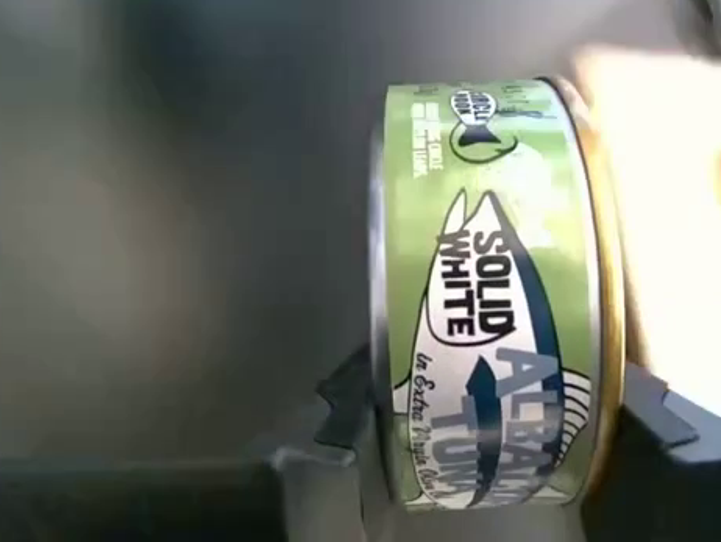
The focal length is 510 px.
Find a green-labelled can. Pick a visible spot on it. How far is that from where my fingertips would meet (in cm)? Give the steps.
Where the fingertips would meet: at (486, 350), depth ≈ 10.9 cm
Green-labelled can: at (497, 281), depth ≈ 7.1 cm
Forward = object depth − fingertip depth = 7.1 − 10.9 = -3.8 cm
Right of the fingertips ≈ -0.2 cm
Down from the fingertips ≈ -1.6 cm
Straight-line distance = √(forward² + right² + down²) = √((-3.8)² + (-0.2)² + (-1.6)²) = 4.1 cm
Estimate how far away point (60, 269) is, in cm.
16.8
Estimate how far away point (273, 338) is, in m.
0.198
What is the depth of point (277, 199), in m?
0.209
